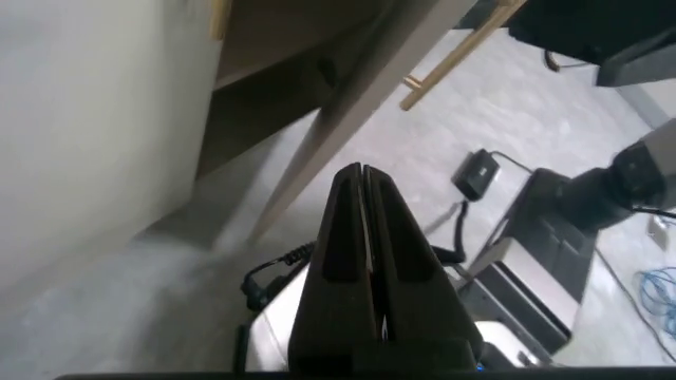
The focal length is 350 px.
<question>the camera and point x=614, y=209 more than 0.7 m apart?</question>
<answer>nope</answer>
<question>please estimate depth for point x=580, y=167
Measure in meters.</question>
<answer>1.521</answer>
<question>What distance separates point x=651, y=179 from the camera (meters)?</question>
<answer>0.450</answer>
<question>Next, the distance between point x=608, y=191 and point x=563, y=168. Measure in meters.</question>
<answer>1.104</answer>
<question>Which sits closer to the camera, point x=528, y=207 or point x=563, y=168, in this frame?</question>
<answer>point x=528, y=207</answer>
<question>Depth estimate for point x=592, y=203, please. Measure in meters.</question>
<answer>0.514</answer>
